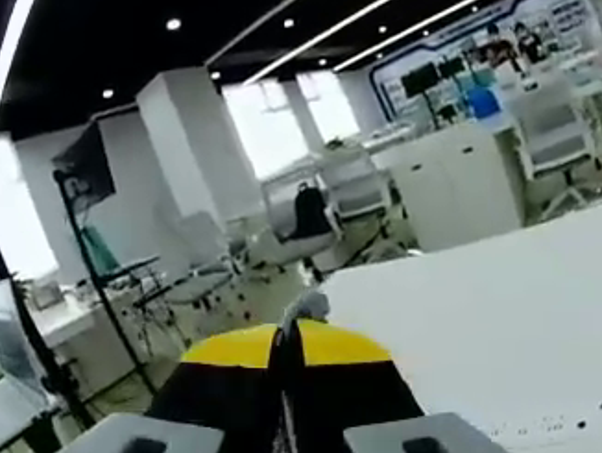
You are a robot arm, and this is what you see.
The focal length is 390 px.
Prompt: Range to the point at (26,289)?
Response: 251 centimetres.

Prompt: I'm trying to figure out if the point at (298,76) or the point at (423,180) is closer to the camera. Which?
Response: The point at (423,180).

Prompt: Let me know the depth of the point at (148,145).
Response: 482 centimetres.

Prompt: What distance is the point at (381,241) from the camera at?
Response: 348 centimetres.

